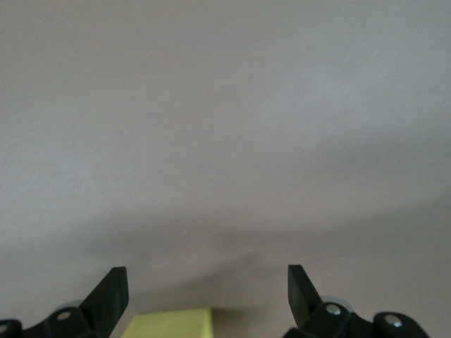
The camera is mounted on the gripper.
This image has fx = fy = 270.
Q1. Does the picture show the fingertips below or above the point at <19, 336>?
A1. Above.

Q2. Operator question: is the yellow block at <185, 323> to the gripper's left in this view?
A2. yes

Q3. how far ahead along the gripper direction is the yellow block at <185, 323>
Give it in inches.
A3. Approximately 1.6 in.

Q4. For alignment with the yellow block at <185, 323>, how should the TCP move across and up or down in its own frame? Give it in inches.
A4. 0.8 in to the left; 2.5 in down.

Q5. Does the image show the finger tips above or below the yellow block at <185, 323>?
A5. Above.

